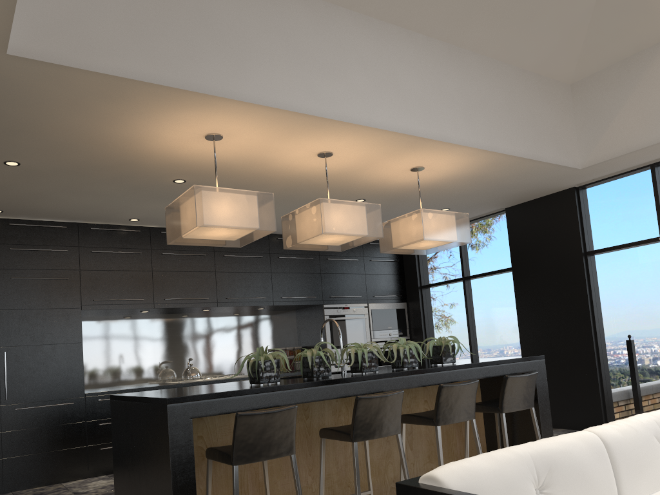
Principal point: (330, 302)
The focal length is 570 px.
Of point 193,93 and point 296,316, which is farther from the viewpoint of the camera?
point 296,316

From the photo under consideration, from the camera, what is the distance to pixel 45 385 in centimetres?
534

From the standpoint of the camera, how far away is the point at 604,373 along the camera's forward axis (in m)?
5.76

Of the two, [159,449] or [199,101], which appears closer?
[159,449]

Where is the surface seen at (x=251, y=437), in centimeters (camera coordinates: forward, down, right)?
(302, 72, -42)

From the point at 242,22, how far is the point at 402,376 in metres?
2.41

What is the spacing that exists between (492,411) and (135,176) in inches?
130

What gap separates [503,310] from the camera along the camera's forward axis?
6801 millimetres

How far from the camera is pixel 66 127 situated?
349cm

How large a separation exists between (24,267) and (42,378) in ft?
3.47

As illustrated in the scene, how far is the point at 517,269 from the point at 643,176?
1601 millimetres

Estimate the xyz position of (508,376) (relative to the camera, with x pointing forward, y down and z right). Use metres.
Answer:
(4.18, 0.55, 1.31)

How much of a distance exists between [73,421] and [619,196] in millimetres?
5738

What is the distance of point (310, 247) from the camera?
14.7 ft

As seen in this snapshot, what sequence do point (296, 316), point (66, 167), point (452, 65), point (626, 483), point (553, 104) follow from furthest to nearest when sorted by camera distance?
point (296, 316) → point (553, 104) → point (452, 65) → point (66, 167) → point (626, 483)

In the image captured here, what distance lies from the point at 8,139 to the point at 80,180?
886 mm

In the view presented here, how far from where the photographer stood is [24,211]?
204 inches

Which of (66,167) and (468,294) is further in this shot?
(468,294)

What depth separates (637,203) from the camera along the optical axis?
5473mm

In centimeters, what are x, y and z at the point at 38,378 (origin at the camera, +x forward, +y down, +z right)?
(532, 71, -272)

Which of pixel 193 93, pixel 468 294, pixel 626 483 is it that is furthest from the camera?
pixel 468 294

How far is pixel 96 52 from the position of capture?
114 inches

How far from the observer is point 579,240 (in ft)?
19.3
